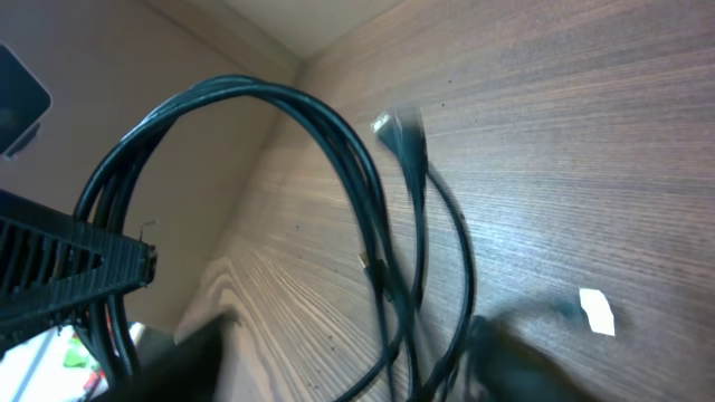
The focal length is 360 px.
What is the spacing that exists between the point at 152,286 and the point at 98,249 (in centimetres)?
84.4

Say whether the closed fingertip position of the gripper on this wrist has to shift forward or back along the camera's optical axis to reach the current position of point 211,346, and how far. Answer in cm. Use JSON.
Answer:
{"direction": "back", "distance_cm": 1.7}

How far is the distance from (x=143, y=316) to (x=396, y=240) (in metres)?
0.766

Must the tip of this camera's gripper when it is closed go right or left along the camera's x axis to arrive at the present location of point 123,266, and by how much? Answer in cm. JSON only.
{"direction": "left", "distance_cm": 8.8}

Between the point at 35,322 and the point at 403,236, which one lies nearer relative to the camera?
the point at 35,322

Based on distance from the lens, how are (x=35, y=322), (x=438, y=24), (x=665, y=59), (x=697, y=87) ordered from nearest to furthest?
1. (x=35, y=322)
2. (x=697, y=87)
3. (x=665, y=59)
4. (x=438, y=24)

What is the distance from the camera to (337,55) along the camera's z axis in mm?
790

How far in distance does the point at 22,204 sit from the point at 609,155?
12.75 inches

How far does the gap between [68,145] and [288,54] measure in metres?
0.551

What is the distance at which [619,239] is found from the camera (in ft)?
0.735

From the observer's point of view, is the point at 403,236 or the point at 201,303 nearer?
the point at 403,236

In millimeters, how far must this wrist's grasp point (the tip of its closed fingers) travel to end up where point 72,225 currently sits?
117

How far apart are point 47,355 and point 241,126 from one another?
1926 millimetres

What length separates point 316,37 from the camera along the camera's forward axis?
859mm

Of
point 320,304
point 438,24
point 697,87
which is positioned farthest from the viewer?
point 438,24

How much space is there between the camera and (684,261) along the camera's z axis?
7.70 inches

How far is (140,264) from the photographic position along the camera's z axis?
0.458ft

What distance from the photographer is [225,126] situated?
911 mm

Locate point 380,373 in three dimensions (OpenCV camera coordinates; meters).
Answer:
(0.024, 0.158, 0.329)

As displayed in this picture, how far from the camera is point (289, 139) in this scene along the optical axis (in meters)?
0.810

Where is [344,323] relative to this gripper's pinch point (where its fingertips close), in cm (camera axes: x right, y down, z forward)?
(-1.0, 10.0, 30.2)

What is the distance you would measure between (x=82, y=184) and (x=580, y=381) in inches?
36.67

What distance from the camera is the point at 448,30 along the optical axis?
47.9 centimetres

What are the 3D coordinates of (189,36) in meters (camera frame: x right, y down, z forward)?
(-0.392, -0.392, 0.858)

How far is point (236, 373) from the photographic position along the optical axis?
1.806 feet

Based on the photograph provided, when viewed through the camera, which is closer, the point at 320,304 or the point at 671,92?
the point at 671,92

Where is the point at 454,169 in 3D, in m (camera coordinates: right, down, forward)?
(0.101, -0.031, 0.364)
